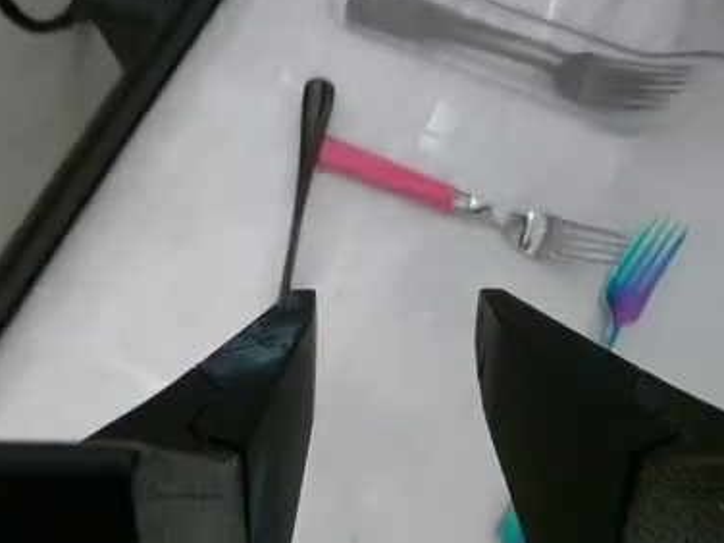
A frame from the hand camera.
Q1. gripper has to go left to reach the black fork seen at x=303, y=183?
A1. yep

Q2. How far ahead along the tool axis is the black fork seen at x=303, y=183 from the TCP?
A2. 25.9 centimeters

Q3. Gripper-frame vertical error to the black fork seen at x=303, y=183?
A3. 5.2 centimeters down

